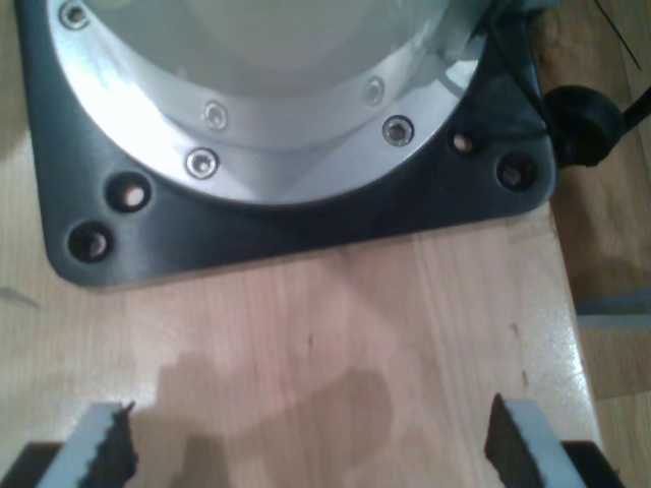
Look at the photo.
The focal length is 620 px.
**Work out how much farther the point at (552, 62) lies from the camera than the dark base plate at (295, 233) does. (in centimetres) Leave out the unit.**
86.3

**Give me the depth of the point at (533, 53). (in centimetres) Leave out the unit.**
19.1

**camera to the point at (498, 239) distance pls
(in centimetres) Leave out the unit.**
18.8

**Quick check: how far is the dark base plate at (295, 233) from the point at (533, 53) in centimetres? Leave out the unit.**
9.4

